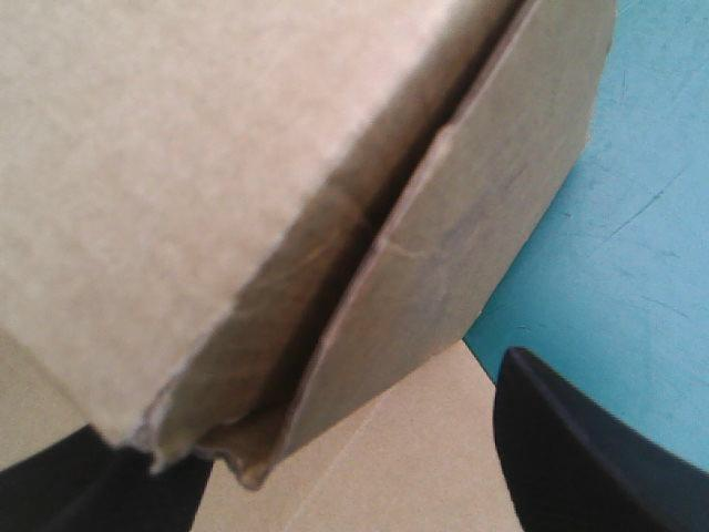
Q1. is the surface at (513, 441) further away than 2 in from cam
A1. Yes

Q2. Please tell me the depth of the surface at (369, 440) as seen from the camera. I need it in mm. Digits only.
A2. 261

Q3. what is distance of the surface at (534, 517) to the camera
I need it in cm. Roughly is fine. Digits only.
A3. 10

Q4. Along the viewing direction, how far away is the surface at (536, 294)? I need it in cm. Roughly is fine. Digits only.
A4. 25

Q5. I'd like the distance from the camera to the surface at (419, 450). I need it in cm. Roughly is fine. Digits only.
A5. 25

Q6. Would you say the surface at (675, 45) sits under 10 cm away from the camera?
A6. No

